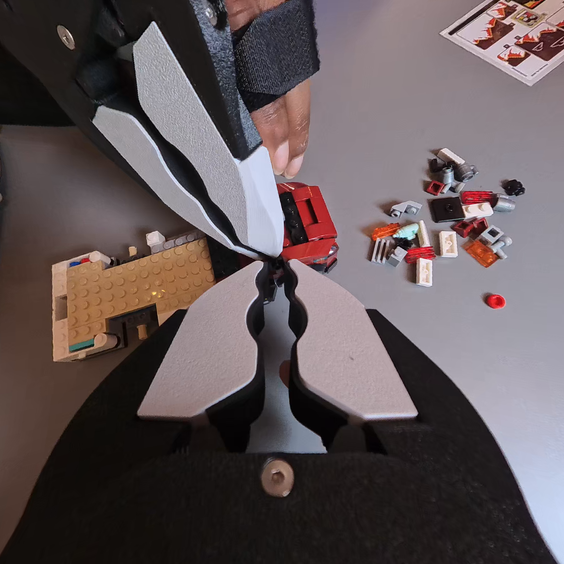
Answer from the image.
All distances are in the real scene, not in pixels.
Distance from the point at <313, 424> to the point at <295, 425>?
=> approximately 3.6 inches
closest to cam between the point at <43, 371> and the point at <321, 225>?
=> the point at <321, 225>
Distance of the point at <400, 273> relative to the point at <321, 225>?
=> approximately 2.4 inches
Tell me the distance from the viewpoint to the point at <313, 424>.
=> approximately 2.9 inches
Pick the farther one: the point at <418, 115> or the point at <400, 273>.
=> the point at <418, 115>
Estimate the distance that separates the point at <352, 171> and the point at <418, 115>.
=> approximately 2.6 inches
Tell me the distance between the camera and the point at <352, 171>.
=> approximately 7.9 inches
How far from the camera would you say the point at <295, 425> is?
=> approximately 6.1 inches
